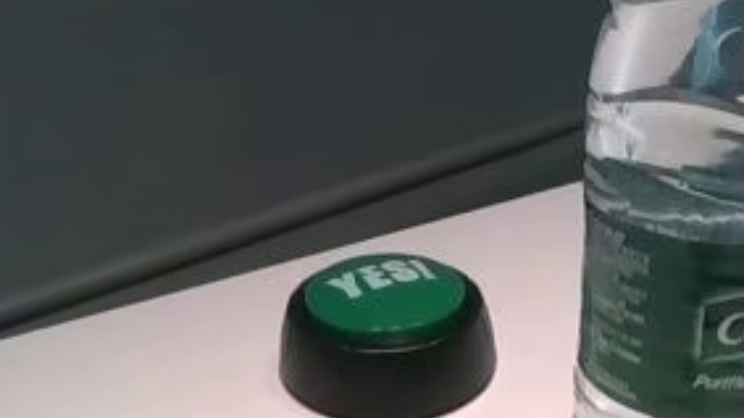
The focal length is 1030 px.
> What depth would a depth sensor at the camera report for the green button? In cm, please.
Approximately 39.3 cm
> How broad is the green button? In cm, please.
Approximately 6.1 cm
